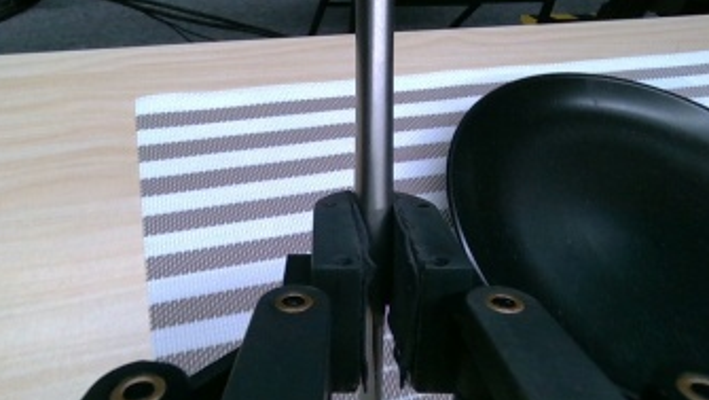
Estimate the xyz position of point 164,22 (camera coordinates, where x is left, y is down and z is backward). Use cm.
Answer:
(54.7, -51.0, -130.1)

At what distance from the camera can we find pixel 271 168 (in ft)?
0.772

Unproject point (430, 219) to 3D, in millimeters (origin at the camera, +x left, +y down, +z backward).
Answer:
(-15, 4, -95)

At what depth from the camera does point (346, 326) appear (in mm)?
79

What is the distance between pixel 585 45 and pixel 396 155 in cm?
19.7

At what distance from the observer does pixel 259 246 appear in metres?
0.207

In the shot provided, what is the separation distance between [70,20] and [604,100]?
4.680 ft

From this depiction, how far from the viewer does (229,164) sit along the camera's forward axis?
9.18 inches

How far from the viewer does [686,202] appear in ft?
0.817

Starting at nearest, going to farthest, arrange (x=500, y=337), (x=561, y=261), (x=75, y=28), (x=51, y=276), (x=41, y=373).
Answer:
(x=500, y=337) < (x=41, y=373) < (x=51, y=276) < (x=561, y=261) < (x=75, y=28)

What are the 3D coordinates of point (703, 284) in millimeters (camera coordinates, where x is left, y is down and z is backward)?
(-165, 40, -222)

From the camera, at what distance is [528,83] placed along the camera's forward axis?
0.263 meters

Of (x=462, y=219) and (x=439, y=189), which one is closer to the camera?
(x=462, y=219)

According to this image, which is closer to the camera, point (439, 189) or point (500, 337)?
point (500, 337)

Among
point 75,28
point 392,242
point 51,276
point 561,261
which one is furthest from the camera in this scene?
point 75,28

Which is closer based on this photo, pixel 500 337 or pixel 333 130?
pixel 500 337

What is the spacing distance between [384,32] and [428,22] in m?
1.426

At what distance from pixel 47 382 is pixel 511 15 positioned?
5.494ft

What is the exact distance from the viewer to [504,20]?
1.531 meters

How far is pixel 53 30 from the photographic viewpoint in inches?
48.02

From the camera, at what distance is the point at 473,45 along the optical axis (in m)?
0.328

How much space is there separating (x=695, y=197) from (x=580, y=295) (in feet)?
0.334

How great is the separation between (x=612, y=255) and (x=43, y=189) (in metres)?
0.272
